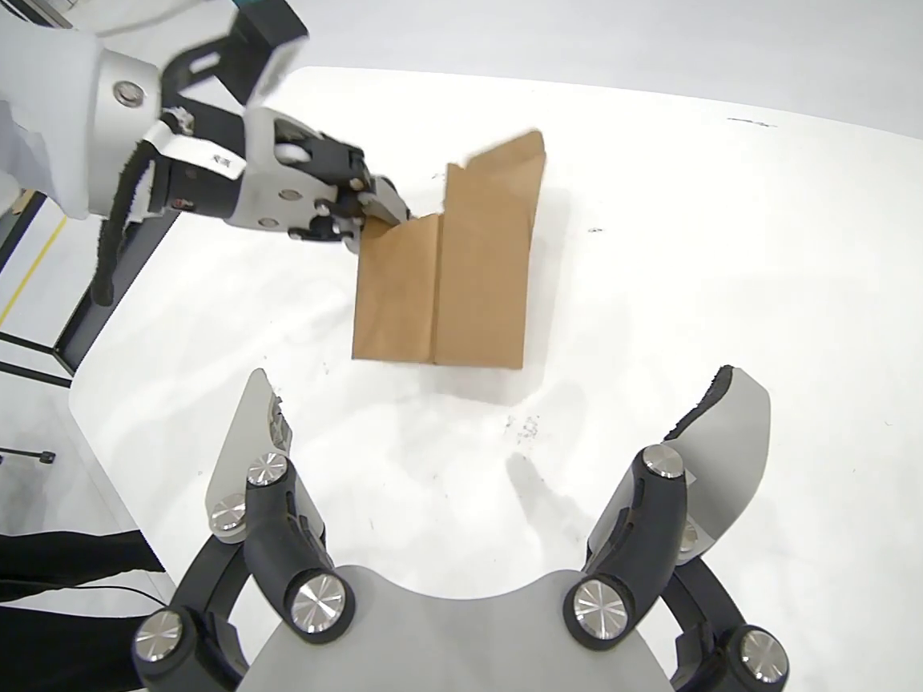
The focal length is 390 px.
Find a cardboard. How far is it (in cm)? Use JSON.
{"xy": [441, 283], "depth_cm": 22.1}
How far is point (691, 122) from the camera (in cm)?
30.9
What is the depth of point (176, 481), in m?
0.372
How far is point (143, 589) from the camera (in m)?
1.065
